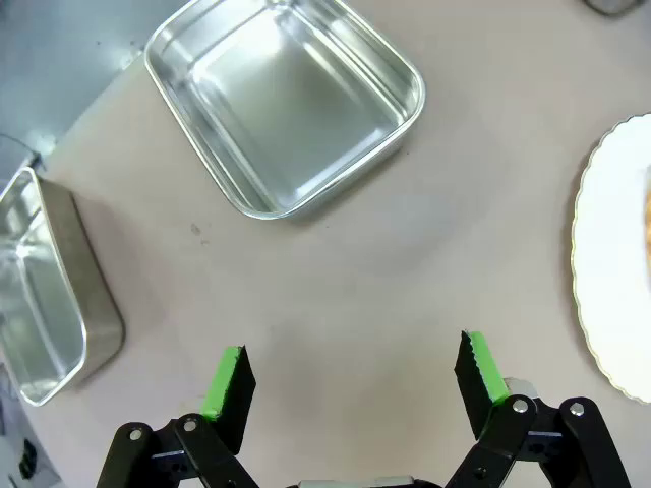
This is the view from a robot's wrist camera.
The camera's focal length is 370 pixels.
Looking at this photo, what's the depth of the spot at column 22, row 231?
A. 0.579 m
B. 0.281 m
B. 0.281 m
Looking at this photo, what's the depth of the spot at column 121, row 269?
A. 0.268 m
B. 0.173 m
A. 0.268 m
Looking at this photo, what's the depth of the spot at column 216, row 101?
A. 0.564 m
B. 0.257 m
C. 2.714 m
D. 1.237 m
B. 0.257 m
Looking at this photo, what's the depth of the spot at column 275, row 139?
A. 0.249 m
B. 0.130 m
A. 0.249 m
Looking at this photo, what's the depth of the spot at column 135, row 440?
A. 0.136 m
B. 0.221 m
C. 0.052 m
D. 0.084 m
D. 0.084 m
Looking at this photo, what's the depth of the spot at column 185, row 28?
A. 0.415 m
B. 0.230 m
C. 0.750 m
B. 0.230 m
